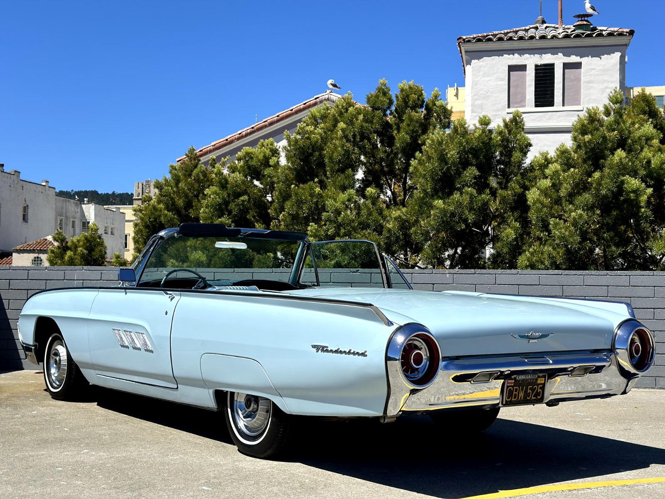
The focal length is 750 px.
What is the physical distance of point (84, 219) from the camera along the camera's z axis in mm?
59344

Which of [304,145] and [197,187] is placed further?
[197,187]

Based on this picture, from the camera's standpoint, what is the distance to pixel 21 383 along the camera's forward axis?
7840 mm

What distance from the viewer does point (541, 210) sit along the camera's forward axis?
37.1 ft

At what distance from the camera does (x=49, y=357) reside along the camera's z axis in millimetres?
6785

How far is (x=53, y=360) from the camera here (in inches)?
266

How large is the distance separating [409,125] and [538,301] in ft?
28.6

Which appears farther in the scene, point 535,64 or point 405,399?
point 535,64

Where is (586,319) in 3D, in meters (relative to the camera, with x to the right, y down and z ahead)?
(1.52, 0.42, 4.52)

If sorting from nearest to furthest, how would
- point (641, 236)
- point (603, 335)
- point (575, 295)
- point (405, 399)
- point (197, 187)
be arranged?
point (405, 399) < point (603, 335) < point (575, 295) < point (641, 236) < point (197, 187)

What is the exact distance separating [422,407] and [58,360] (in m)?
4.01

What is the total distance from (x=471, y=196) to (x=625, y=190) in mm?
2266

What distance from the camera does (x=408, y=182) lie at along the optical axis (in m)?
14.1

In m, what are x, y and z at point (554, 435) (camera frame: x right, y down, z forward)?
(1.68, 1.41, 5.73)

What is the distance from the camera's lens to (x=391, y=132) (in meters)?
13.9

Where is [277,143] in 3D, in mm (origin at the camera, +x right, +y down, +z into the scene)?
(-1645, -3135, 22359)

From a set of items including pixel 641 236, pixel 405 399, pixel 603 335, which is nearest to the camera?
pixel 405 399

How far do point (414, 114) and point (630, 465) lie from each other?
9.56m

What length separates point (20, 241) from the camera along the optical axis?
5041cm

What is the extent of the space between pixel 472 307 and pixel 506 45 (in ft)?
54.9

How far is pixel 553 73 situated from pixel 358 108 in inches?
316

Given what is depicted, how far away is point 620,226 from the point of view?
11258 mm

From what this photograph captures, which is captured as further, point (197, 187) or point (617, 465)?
point (197, 187)
